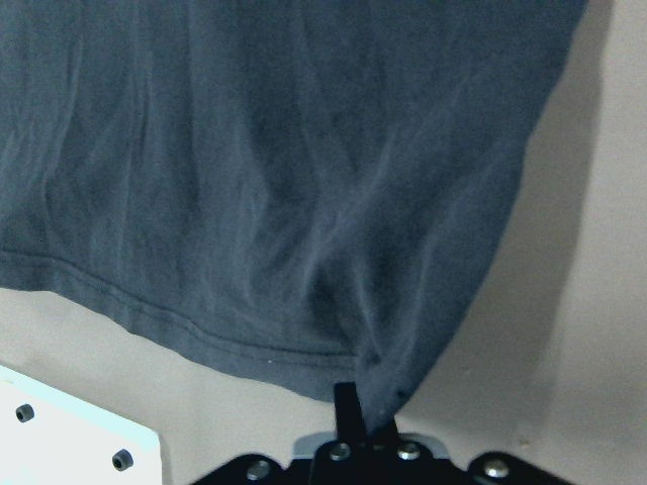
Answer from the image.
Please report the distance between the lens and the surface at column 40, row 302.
10.2 inches
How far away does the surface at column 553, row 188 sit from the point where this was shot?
5.3 inches
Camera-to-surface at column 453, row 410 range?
6.4 inches
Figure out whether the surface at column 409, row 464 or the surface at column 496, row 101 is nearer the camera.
the surface at column 409, row 464
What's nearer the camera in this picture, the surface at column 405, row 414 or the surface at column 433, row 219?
the surface at column 433, row 219
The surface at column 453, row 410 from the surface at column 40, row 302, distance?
8.8 inches
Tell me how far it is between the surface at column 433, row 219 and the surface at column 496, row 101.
1.5 inches
